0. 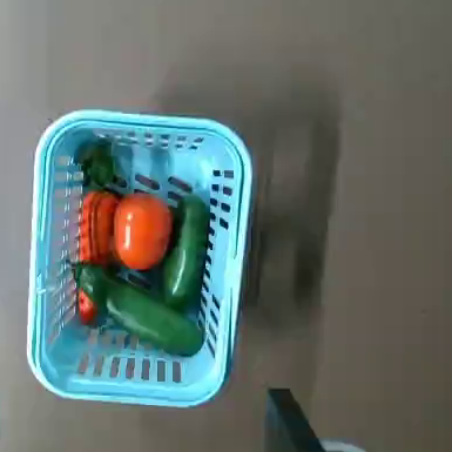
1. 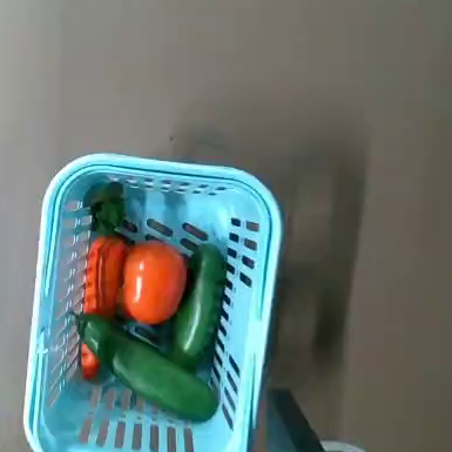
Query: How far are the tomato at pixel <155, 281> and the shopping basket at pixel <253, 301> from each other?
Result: 11 cm or so.
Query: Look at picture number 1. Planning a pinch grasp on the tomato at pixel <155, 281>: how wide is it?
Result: Approximately 7 cm.
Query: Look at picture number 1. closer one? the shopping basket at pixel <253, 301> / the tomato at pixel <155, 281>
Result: The shopping basket sits closer.
